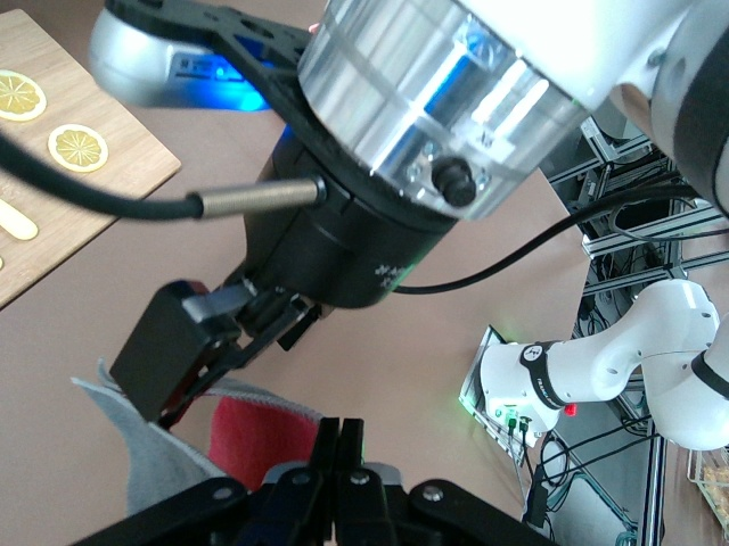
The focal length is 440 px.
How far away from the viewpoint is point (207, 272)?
0.602 m

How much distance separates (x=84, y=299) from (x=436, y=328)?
1.932ft

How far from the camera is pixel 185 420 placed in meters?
0.539

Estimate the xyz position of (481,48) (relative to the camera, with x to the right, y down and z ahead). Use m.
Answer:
(0.036, -0.072, 0.138)

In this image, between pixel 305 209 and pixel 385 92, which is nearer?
pixel 385 92

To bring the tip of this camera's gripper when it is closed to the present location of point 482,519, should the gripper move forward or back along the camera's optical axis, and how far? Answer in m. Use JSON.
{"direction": "back", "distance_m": 0.065}

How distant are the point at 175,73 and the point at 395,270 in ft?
0.391

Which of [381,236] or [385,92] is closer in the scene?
[385,92]

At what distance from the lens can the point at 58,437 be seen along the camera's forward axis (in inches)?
18.11

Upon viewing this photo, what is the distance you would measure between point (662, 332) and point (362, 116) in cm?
67.4

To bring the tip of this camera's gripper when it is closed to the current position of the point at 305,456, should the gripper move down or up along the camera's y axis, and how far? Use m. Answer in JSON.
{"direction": "down", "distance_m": 0.020}

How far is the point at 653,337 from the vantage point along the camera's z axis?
661 mm

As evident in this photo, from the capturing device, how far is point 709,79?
139 millimetres

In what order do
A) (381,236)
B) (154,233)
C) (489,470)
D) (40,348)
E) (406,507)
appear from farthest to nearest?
(489,470) → (154,233) → (40,348) → (381,236) → (406,507)

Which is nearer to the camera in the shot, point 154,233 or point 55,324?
point 55,324

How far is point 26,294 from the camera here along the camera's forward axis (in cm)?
47.2

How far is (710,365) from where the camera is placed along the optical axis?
55.8 cm

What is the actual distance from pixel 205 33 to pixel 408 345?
0.690 meters

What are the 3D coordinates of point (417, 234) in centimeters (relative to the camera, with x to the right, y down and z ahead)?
(2.1, -1.8, 18.9)

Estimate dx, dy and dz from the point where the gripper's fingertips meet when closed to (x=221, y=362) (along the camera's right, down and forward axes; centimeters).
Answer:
(-5.7, -2.4, 3.7)

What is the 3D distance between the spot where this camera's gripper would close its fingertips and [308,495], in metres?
0.055

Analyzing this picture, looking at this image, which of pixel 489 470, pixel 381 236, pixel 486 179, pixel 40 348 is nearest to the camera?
pixel 486 179

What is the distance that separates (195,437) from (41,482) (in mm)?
152

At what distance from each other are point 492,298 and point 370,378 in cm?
40.8

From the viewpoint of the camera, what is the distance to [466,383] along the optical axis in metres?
0.876

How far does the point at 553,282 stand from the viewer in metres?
1.199

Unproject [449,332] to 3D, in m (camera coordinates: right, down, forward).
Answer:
(0.163, 0.110, 0.884)
